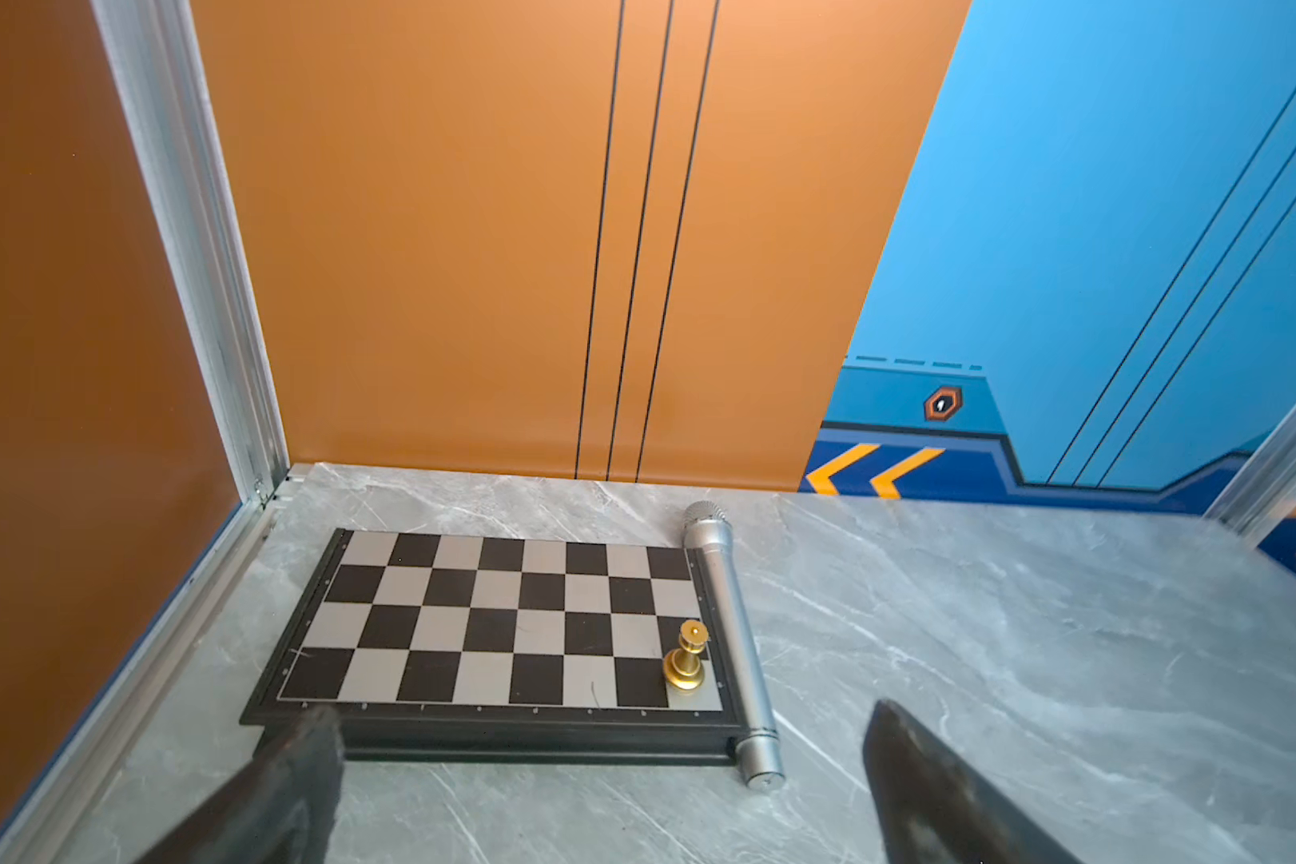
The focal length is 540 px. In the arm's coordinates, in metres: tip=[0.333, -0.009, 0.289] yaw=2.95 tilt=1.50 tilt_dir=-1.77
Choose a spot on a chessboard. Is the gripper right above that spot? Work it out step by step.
Chessboard: at (475, 647)
Spot straight below the gripper: below the image
Offset right in the image ≈ -0.049 m
Offset up in the image ≈ 0.196 m
Image right, in the arm's axes = (cos(yaw), sin(yaw)) = (cos(2.95), sin(2.95)) = (-0.982, 0.190)
Image up, in the arm's axes = (-sin(yaw), cos(yaw)) = (-0.190, -0.982)
Move = offset right × image right + offset up × image up = -0.049 × (-0.982, 0.190) + 0.196 × (-0.190, -0.982) = (0.011, -0.202) m
New position = tip + move = (0.333, -0.009) + (0.011, -0.202) = (0.344, -0.211) m
Distance to move = √(0.011² + (-0.202)²) = 0.202 m
Lined up (within 0.02 m)? 0.202 ≥ 0.02, so no
